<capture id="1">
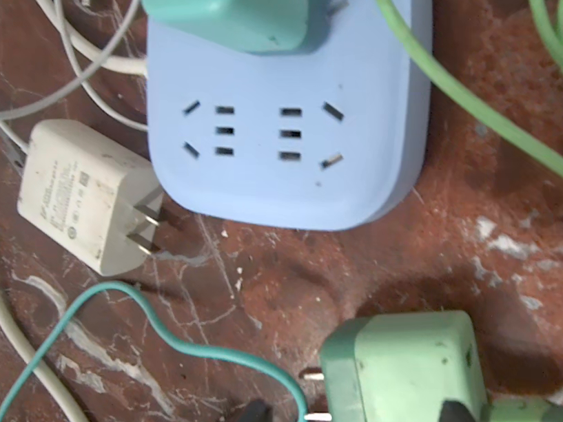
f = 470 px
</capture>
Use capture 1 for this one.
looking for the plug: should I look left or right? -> left
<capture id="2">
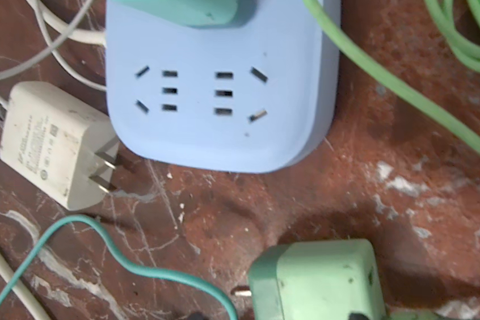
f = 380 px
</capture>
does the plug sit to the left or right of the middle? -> left
